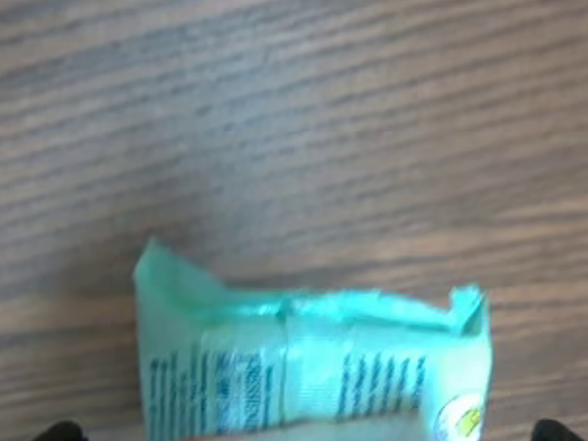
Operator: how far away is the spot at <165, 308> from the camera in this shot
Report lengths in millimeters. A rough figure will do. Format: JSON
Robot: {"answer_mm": 125}
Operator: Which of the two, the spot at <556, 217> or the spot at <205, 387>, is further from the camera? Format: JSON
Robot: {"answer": "spot at <556, 217>"}
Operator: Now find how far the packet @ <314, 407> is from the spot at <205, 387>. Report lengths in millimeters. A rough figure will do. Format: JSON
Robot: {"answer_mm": 22}
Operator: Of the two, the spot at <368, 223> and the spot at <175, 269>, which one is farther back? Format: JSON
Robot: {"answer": "spot at <368, 223>"}
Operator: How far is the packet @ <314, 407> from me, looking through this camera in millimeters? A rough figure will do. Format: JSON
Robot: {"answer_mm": 123}
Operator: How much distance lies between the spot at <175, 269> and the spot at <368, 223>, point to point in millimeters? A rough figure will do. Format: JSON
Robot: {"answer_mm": 124}
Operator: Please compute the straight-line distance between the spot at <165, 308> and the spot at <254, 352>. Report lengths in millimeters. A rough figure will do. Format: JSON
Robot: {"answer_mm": 20}
